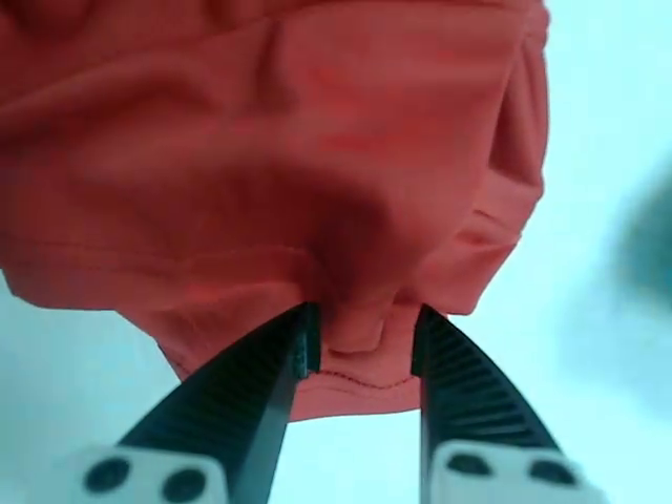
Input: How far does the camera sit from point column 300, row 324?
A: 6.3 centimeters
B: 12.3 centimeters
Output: B: 12.3 centimeters
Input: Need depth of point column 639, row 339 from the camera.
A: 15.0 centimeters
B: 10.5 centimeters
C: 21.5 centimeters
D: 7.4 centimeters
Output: A: 15.0 centimeters
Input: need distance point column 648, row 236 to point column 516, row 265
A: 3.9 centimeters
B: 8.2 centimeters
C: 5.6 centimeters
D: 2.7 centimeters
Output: A: 3.9 centimeters
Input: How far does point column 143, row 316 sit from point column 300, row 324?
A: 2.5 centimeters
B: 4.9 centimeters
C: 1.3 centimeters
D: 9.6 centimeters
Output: B: 4.9 centimeters
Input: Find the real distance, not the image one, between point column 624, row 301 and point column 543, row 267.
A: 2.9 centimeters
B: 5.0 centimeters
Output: A: 2.9 centimeters
